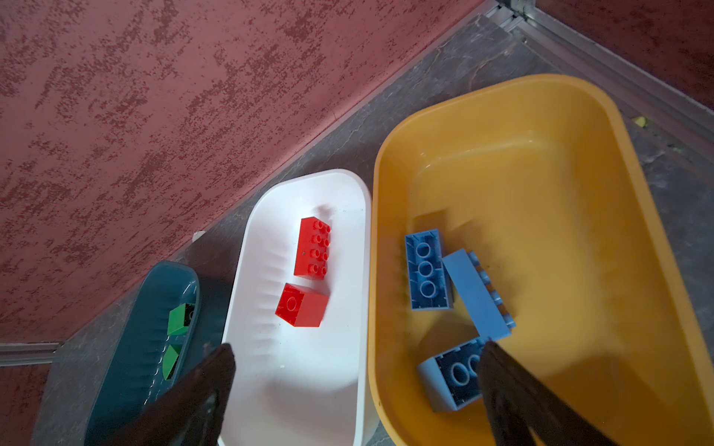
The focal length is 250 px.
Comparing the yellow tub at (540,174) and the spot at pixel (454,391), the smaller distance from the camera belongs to the spot at pixel (454,391).
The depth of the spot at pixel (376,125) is 33.5 centimetres.
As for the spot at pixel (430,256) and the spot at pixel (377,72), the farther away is the spot at pixel (377,72).
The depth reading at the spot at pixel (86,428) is 32.7 centimetres.
